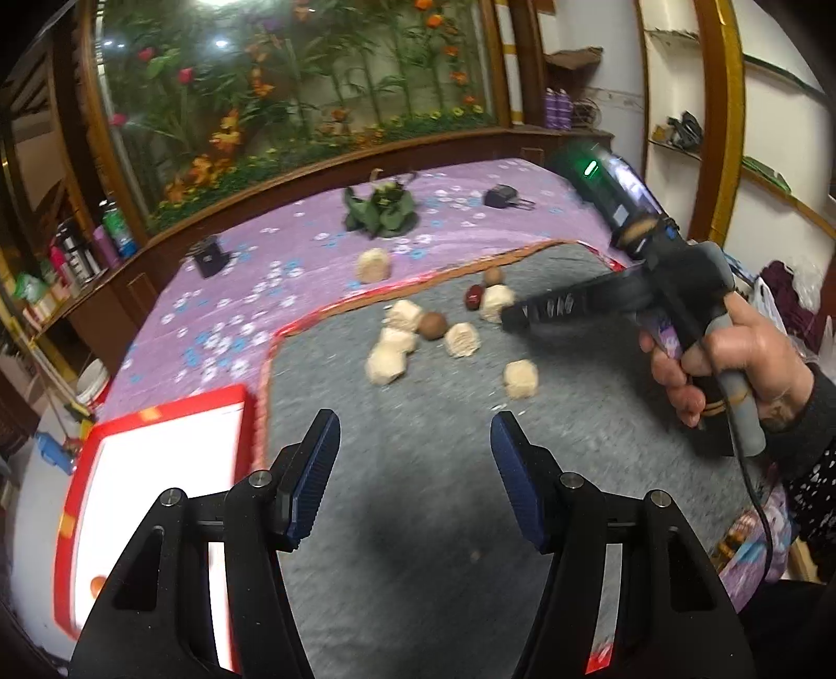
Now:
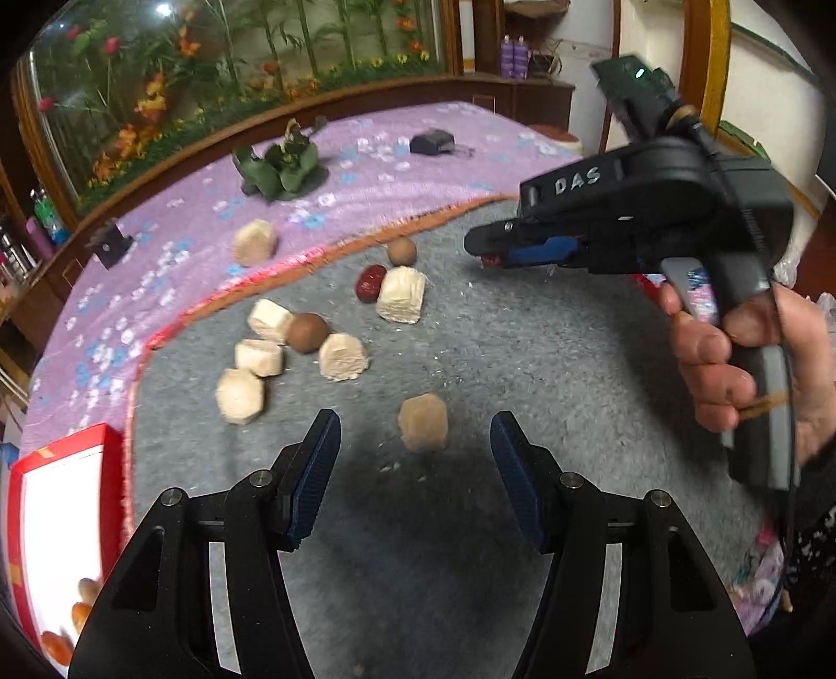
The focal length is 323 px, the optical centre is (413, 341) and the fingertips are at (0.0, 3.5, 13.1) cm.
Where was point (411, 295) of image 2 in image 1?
[506, 302]
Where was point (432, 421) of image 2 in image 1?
[527, 376]
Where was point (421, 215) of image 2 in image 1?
[503, 253]
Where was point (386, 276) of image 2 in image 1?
[486, 292]
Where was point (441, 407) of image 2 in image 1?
[533, 368]
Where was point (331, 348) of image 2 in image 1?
[458, 331]
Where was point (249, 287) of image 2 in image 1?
[377, 295]
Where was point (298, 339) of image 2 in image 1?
[428, 328]
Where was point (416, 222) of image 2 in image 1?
[499, 258]
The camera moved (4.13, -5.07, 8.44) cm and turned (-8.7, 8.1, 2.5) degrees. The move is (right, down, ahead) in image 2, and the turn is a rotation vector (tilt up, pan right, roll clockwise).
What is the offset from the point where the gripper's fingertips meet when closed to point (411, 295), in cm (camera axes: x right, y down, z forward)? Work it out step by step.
Same point in image 1: (506, 302)
Lens distortion: too large to triangulate
Depth by eye: about 18.6 cm
Right of the camera = (x - centre x) * depth / focal length = (411 - 413) * 18.6 / 323 = -0.1 cm
Down from the camera = (y - centre y) * depth / focal length = (295 - 341) * 18.6 / 323 = -2.6 cm
From the fingertips = (right, down, depth) - fingertips = (-0.1, -2.6, 18.6) - (0.0, 3.5, 13.1) = (-0.1, -6.1, 5.5) cm
Would the fingertips close on that exact spot? no
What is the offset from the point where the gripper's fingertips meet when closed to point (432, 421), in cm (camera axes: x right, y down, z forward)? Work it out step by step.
Same point in image 1: (527, 376)
Lens distortion: small
Corrected for the turn = (527, 376) rotated by (8.7, -8.1, -2.5) degrees = (478, 323)
Parallax in y = 323 - 421 = -98 px
Pixels from centre = 323 - 341 = -18 px
Depth = (focal length * move down - pixels from centre * move ahead) / parallax = (323 * (-5.07) - (-18) * 8.44) / (-98) = (-1637.61 - (-151.92)) / (-98) = -1485.69 / (-98) = 15.2 cm
Right of the camera = (x - centre x) * depth / focal length = (432 - 413) * 15.2 / 323 = 0.9 cm
Down from the camera = (y - centre y) * depth / focal length = (421 - 341) * 15.2 / 323 = 3.8 cm
From the fingertips = (right, down, depth) - fingertips = (0.9, 3.8, 15.2) - (0.0, 3.5, 13.1) = (0.9, 0.3, 2.1) cm
Would the fingertips close on that exact spot? no
